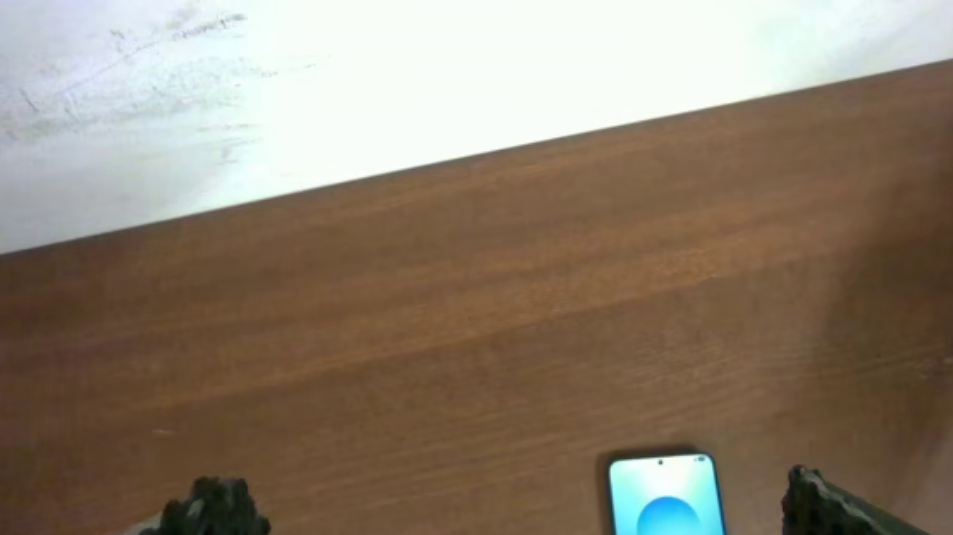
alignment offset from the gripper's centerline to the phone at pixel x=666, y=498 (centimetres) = 9.7 to the right, then 21.0 down
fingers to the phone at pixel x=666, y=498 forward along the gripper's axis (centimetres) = 21.4
